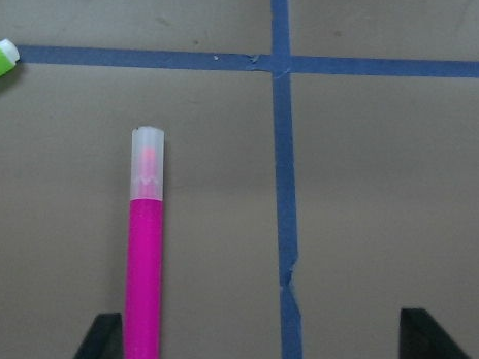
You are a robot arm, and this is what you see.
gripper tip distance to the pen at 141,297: 7.3 cm
